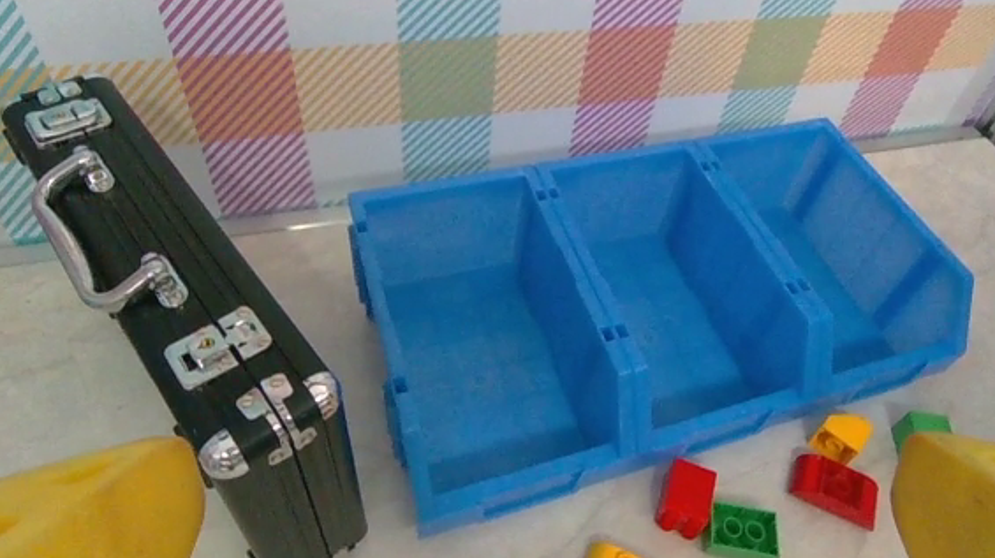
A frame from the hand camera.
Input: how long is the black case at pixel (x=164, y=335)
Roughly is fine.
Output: That's around 34 centimeters.
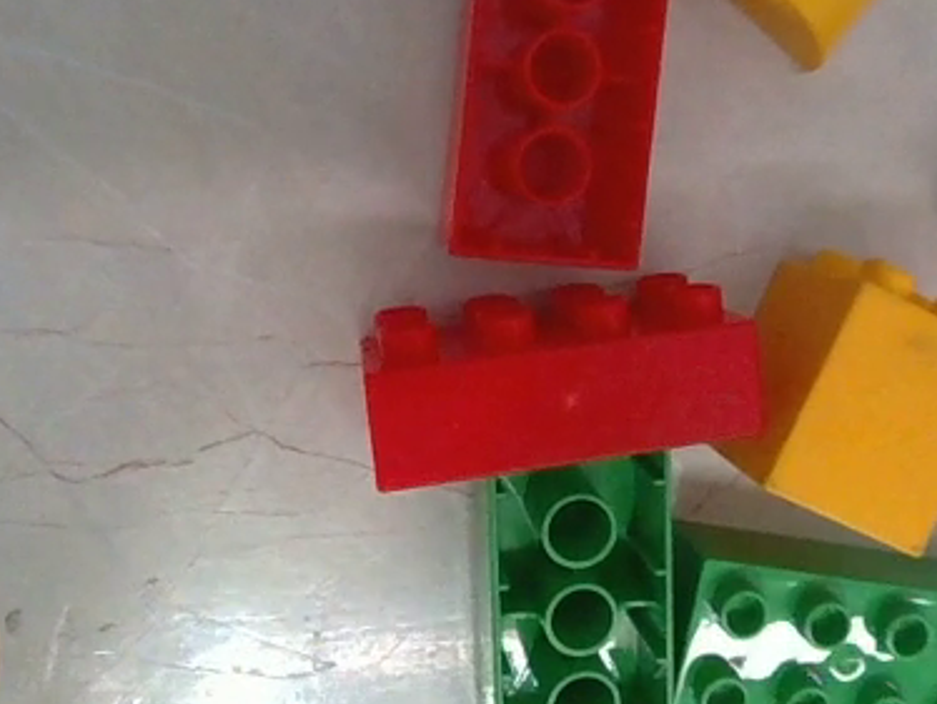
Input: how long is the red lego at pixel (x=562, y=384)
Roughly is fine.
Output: That's around 6 centimeters.
